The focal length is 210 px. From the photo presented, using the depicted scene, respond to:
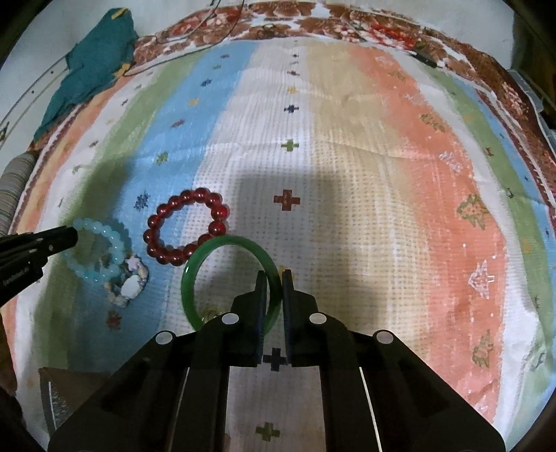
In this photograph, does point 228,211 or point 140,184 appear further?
point 140,184

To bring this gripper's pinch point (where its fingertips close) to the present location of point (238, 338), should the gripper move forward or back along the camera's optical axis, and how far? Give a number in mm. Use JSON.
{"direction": "back", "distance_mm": 60}

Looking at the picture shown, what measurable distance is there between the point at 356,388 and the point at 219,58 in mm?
497

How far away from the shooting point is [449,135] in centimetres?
19.7

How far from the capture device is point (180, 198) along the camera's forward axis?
172 millimetres

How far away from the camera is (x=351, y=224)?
15.3 cm

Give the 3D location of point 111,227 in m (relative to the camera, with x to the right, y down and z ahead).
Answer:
(-0.171, 0.000, 0.172)

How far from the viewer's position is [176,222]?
0.17 m

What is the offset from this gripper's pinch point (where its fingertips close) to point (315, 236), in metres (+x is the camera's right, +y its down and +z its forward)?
(0.026, -0.030, 0.022)

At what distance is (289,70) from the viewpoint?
0.27 meters

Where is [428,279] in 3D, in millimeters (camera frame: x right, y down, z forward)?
(116, 40, 131)

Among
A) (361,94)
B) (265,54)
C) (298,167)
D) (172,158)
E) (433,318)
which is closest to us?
(433,318)

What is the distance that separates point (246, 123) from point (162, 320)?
203mm

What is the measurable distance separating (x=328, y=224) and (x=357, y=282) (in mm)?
47

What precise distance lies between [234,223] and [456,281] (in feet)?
0.62

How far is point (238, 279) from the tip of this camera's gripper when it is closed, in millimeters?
31

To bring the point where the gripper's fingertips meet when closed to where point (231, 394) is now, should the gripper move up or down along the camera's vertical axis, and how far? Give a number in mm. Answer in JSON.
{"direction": "down", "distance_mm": 75}

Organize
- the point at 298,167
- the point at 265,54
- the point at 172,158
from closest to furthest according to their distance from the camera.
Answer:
the point at 298,167 → the point at 172,158 → the point at 265,54

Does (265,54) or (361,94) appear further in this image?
(265,54)

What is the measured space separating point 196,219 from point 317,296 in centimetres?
11.0

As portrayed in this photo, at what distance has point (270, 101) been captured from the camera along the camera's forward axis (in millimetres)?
226

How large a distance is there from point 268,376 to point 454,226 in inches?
7.67

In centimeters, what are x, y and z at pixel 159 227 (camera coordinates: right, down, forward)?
(-10.2, 0.0, 16.4)

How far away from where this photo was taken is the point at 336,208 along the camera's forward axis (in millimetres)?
159

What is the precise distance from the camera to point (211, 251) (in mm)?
137

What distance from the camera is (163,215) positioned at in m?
0.17

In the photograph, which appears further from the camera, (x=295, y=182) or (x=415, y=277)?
(x=295, y=182)
